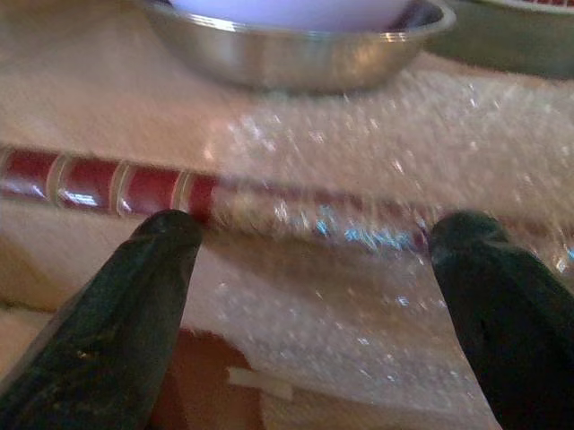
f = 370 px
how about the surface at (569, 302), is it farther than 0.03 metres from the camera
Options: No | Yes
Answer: Yes
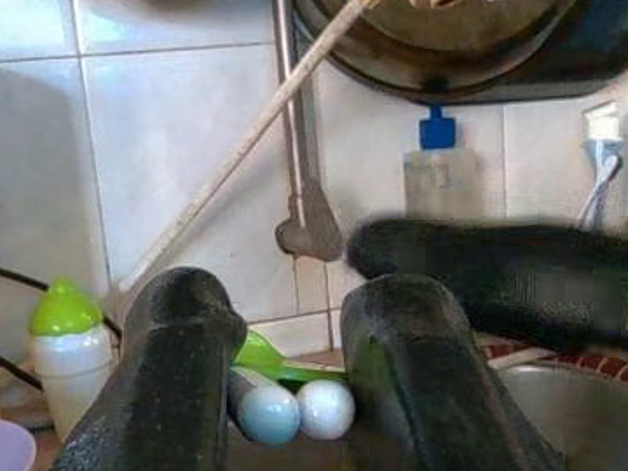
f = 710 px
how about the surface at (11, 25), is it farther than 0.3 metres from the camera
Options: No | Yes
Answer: Yes
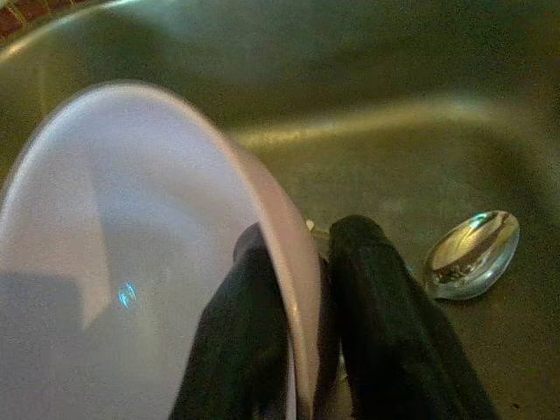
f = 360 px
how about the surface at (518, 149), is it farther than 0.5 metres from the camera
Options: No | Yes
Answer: No
